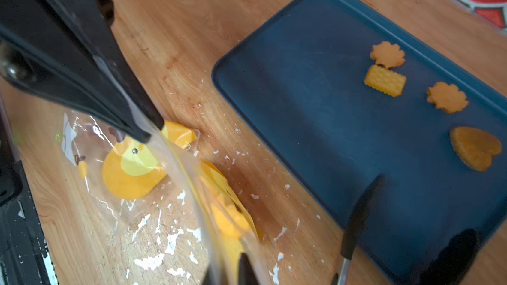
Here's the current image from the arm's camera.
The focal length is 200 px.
Operator: Camera distance of the orange flower cookie at x=447, y=98?
Robot: 27.1 cm.
Operator: Determine if the end effector, advanced 50 cm along its pointing direction, would still be short of the yellow rectangular cookie at x=381, y=79.
Robot: No.
Operator: In the left-right direction, how far is the yellow rectangular cookie at x=381, y=79 from the fingers?
Robot: Right: 21.4 cm.
Operator: Project the fingertip-to-blue tray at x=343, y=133 vector onto the approach axis: how long is it?
Robot: 20.0 cm.
Operator: By how much, and which way, is the orange flower cookie at x=447, y=98 off to the side of the gripper?
Robot: Right: 29.1 cm.
Operator: How far left/right must the TCP travel to sit in line with the blue tray?
Robot: Right: 15.6 cm.
